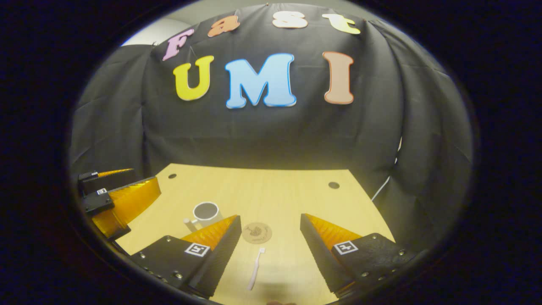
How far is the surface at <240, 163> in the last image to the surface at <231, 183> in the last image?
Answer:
About 0.155 metres.
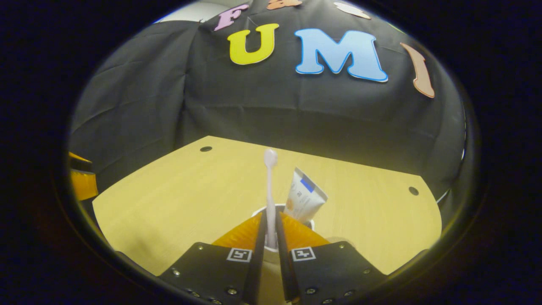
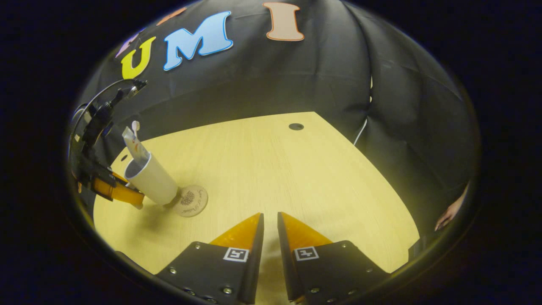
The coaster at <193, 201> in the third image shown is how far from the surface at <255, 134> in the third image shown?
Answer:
About 0.326 metres.
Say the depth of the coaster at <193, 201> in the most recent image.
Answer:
About 0.260 metres.
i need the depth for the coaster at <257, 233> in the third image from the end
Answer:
About 0.425 metres.
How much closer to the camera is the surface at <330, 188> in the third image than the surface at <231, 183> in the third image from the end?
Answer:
0.430 metres.
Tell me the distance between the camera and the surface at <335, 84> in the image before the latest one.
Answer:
About 0.419 metres.
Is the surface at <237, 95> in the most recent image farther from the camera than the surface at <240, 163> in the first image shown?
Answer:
No.
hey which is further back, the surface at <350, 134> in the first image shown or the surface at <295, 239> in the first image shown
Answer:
The surface at <350, 134> in the first image shown.
